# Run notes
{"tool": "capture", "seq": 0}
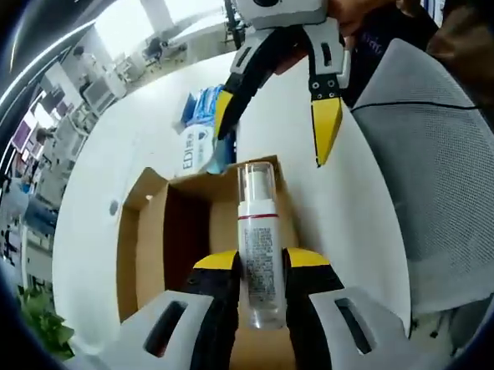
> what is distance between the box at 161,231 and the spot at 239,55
The distance is about 21.9 centimetres.
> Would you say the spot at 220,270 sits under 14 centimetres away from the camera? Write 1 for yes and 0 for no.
1
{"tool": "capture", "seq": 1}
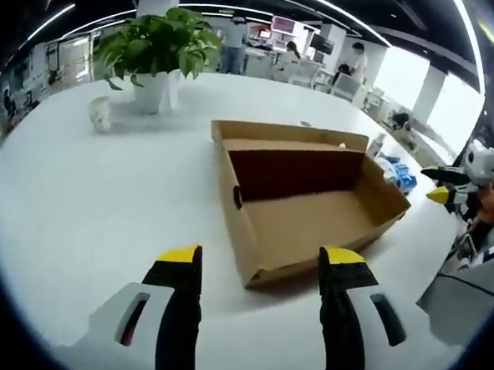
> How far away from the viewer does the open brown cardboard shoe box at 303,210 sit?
28.7 centimetres.
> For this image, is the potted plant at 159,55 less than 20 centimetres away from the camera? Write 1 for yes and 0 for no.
0
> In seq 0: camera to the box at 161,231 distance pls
Its depth is about 19.8 centimetres.
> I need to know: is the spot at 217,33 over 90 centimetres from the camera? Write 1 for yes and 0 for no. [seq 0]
1
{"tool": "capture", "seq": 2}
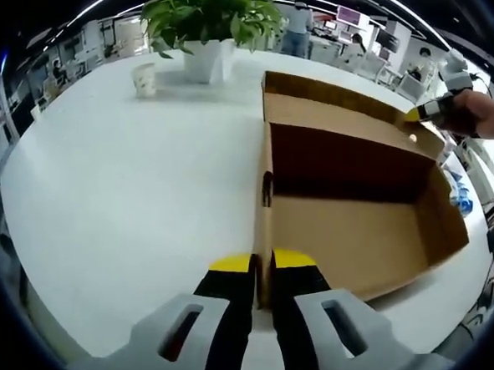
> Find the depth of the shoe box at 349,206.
Approximately 20.3 centimetres.
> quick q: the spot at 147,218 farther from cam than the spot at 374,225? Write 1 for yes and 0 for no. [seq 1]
0
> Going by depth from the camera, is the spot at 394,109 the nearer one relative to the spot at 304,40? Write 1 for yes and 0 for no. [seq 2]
1
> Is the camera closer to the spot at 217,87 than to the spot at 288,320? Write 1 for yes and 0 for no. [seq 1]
0
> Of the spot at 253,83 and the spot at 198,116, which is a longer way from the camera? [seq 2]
The spot at 253,83 is deeper.
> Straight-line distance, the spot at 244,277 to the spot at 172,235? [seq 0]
Around 14.5 centimetres.
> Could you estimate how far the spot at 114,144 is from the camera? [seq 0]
Roughly 51.3 centimetres from the viewpoint.
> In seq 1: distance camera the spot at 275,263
Roughly 21.5 centimetres.
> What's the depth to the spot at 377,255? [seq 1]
Looks like 23.8 centimetres.
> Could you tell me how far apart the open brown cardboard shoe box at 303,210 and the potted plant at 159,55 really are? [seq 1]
Best guess: 46.0 centimetres.
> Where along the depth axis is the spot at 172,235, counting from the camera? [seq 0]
Approximately 20.9 centimetres.
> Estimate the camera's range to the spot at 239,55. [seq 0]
Roughly 14.3 centimetres.
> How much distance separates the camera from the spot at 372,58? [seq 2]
Around 149.5 centimetres.
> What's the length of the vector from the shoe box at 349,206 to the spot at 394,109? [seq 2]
roughly 26.4 centimetres
